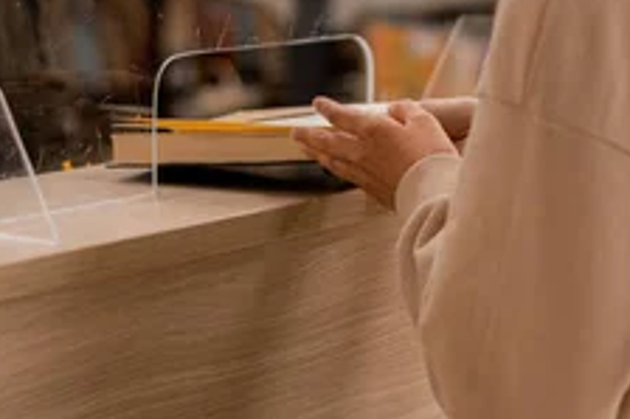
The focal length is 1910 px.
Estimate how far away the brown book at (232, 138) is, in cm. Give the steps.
Endpoints: (111, 134), (328, 124)
Physical span ≈ 18.8 cm
Span in pixels = √((328 - 111)² + (134 - 124)²) = 217 px
Distance from the camera = focal length × physical span / span in pixels = 1910 × 18.8 / 217 = 165.5 cm
